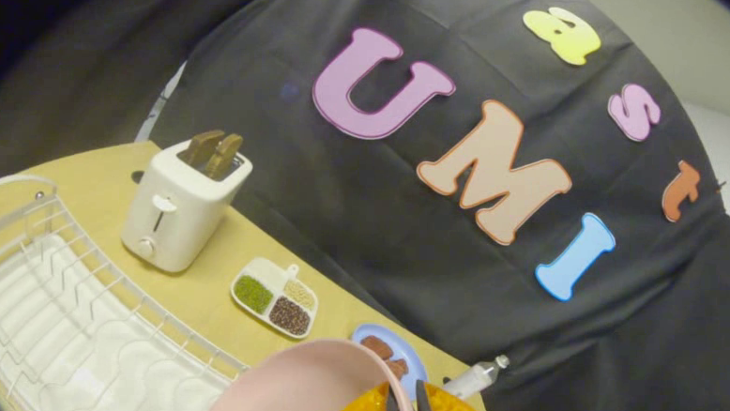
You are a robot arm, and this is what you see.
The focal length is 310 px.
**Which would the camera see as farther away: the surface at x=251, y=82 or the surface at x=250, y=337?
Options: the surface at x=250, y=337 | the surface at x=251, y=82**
the surface at x=251, y=82

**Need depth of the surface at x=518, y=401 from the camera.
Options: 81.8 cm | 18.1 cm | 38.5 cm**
81.8 cm

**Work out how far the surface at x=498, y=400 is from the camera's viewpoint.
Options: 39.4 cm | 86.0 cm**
86.0 cm

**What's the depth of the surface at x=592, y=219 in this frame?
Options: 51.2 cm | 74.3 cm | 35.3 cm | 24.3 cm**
74.3 cm

